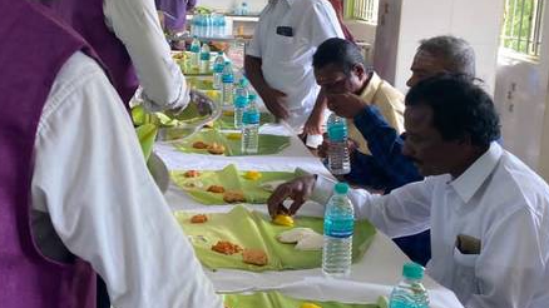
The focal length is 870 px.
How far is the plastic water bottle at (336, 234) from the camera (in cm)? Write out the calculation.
Edge pixels: (342, 182), (334, 275)
Real size ~ 22.8 cm
Apparent size = sqrt((342 - 334)**2 + (275 - 182)**2) = 93 px
Depth = focal length * real size / apparent size = 870 * 22.8 / 93 = 213.3 cm
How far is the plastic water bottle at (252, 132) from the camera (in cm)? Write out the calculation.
Edge pixels: (251, 104), (250, 154)
Real size ~ 19.3 cm
Apparent size = sqrt((251 - 250)**2 + (154 - 104)**2) = 50 px
Depth = focal length * real size / apparent size = 870 * 19.3 / 50 = 335.8 cm
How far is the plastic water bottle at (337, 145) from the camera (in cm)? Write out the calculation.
Edge pixels: (335, 114), (339, 176)
Real size ~ 24.5 cm
Apparent size = sqrt((339 - 335)**2 + (176 - 114)**2) = 62 px
Depth = focal length * real size / apparent size = 870 * 24.5 / 62 = 343.8 cm
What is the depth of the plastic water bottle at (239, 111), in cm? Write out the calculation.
Edge pixels: (243, 91), (235, 128)
Real size ~ 16.9 cm
Apparent size = sqrt((243 - 235)**2 + (128 - 91)**2) = 38 px
Depth = focal length * real size / apparent size = 870 * 16.9 / 38 = 386.9 cm
